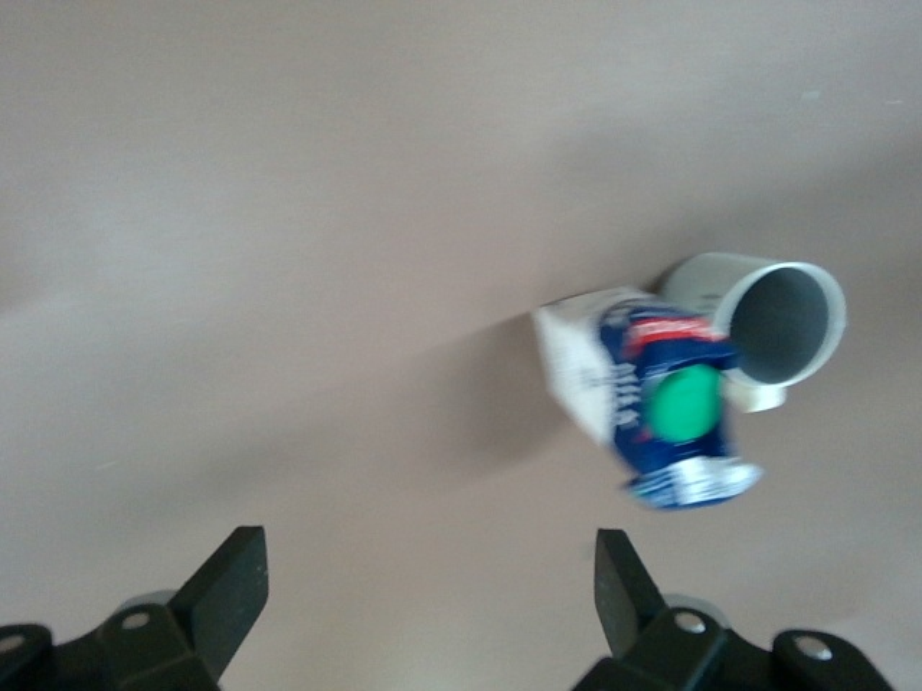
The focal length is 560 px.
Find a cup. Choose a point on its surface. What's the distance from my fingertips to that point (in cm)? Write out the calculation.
Where the fingertips would meet: pixel (430, 562), depth ≈ 16.4 cm
Cup: pixel (780, 310), depth ≈ 40.4 cm
Forward = object depth − fingertip depth = 40.4 − 16.4 = 24.0 cm
Right of the fingertips ≈ 23.9 cm
Down from the fingertips ≈ -9.2 cm
Straight-line distance = √(forward² + right² + down²) = √(24.0² + 23.9² + (-9.2)²) = 35.1 cm
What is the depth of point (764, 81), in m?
0.40
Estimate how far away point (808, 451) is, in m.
0.49
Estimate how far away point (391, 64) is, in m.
0.38
